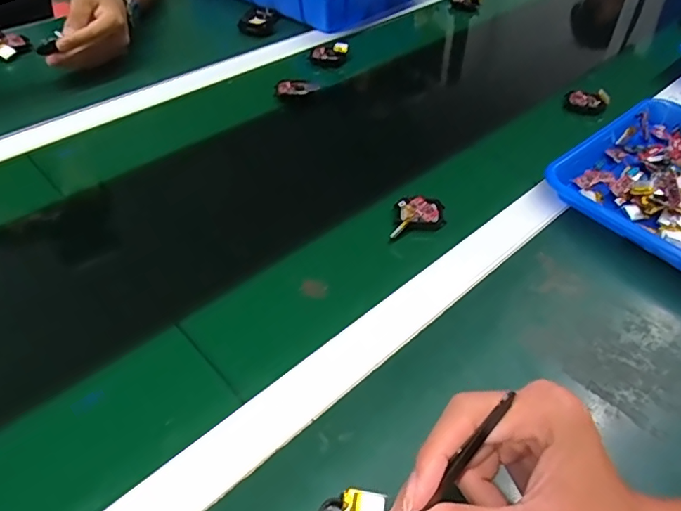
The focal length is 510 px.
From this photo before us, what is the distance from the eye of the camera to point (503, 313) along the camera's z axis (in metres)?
0.404

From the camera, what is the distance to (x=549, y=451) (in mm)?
224

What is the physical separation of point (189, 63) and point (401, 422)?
61.4 centimetres

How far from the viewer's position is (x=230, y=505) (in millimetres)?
312

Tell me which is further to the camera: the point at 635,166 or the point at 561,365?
the point at 635,166

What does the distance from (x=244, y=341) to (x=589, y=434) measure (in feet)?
0.832

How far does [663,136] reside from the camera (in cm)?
56.7

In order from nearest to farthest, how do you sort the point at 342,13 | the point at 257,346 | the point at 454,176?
the point at 257,346 → the point at 454,176 → the point at 342,13

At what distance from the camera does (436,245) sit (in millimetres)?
479

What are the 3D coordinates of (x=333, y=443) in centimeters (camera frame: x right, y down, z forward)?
(-0.4, 12.3, 33.5)

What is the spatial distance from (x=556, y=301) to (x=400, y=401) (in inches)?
6.41

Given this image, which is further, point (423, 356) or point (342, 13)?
point (342, 13)

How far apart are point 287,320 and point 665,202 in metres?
0.361

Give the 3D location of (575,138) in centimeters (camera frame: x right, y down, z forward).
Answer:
(29.0, -14.4, 61.0)

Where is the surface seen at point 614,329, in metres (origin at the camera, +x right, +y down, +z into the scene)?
(0.220, 0.059, 0.393)

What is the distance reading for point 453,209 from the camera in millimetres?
603

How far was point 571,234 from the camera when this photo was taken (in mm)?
473

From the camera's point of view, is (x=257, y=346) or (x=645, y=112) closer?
(x=257, y=346)

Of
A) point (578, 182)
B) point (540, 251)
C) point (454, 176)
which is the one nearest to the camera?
point (540, 251)

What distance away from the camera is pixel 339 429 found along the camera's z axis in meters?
0.341

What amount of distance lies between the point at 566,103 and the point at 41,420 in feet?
2.098

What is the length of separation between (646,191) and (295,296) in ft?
1.133

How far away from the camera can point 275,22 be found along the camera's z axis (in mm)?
779
